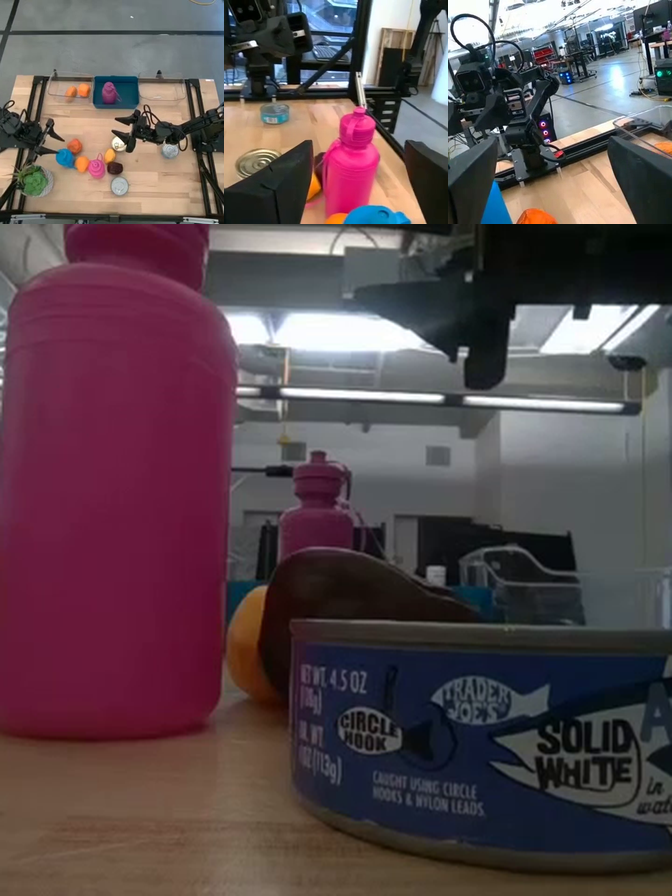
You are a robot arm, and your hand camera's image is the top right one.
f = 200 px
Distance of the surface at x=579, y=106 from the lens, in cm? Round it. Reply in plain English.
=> The estimated depth of the surface at x=579, y=106 from the camera is 403 centimeters.
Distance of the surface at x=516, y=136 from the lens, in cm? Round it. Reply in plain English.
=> The estimated depth of the surface at x=516, y=136 from the camera is 49 centimeters.
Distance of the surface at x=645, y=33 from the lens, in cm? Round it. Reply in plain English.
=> The estimated depth of the surface at x=645, y=33 from the camera is 375 centimeters.
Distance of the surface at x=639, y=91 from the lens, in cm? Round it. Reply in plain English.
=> The estimated depth of the surface at x=639, y=91 from the camera is 383 centimeters.
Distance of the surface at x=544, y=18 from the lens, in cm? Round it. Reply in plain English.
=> The estimated depth of the surface at x=544, y=18 from the camera is 507 centimeters.
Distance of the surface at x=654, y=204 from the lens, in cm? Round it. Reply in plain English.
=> The estimated depth of the surface at x=654, y=204 from the camera is 8 centimeters.
